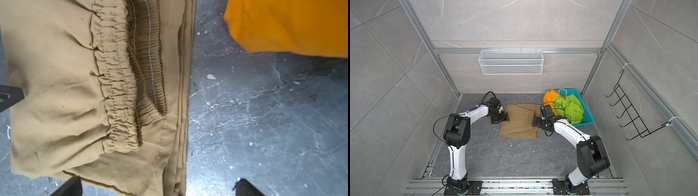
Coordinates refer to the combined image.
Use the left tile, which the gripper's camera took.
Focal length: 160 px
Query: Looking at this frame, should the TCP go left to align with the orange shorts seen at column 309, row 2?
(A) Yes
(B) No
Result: (B) No
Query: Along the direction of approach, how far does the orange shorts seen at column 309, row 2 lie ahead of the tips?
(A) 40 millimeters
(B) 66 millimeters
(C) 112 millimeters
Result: (A) 40 millimeters
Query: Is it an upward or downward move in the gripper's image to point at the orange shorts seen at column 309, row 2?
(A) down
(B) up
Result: (B) up
